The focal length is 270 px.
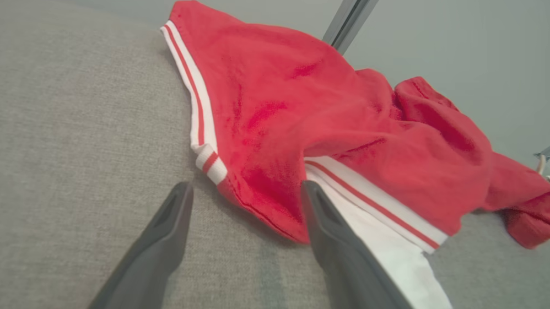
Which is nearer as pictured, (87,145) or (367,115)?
(87,145)

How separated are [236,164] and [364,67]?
2.043 feet

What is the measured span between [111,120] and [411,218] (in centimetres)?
18.9

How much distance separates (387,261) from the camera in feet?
0.493

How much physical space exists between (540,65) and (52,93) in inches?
41.37

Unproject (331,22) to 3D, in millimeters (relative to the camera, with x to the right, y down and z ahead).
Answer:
(117, -275, 589)

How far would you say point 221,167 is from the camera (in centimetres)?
12.8

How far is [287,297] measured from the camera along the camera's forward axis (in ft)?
0.399

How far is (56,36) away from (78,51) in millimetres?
25

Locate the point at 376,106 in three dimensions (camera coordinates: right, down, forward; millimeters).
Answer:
(99, -47, 279)

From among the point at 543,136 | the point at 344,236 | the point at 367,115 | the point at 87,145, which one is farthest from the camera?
the point at 543,136

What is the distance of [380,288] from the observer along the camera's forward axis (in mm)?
63

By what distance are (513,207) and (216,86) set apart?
0.271m

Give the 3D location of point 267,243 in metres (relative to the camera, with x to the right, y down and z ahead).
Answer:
(-0.004, 0.045, 0.136)

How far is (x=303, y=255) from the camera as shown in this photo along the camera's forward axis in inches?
5.51

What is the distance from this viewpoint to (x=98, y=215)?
111 millimetres

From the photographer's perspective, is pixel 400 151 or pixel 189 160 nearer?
pixel 189 160

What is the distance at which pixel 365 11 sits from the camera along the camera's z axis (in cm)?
59.1

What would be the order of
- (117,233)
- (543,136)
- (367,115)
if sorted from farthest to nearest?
(543,136)
(367,115)
(117,233)

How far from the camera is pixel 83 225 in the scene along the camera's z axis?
106 mm

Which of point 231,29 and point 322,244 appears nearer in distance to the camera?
point 322,244

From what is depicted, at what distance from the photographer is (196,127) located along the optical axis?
163 mm

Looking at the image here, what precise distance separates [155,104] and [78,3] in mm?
449
